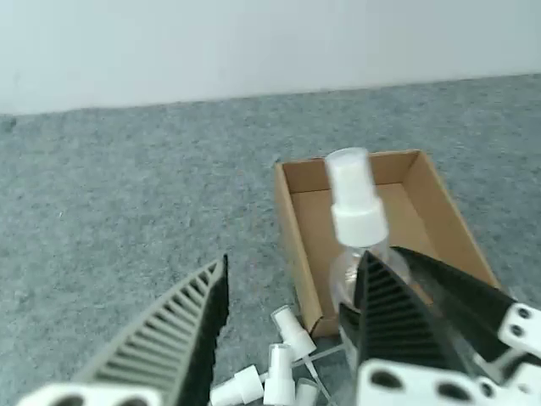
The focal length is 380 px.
In the real scene, the spot at pixel (342, 307) and the spot at pixel (58, 168) are separated by 38 centimetres, point to point.
Along the camera's viewing axis, the spot at pixel (58, 168) is 44 centimetres out.
Of the spot at pixel (127, 334) and the spot at pixel (424, 21), the one sitting further away is the spot at pixel (424, 21).
The picture puts the spot at pixel (534, 76) at a depth of 59 centimetres.
The distance from the camera to the spot at pixel (320, 198) exceeds that to the spot at pixel (342, 307) by 24 centimetres.
The spot at pixel (228, 242) lies at roughly 39 centimetres from the camera.
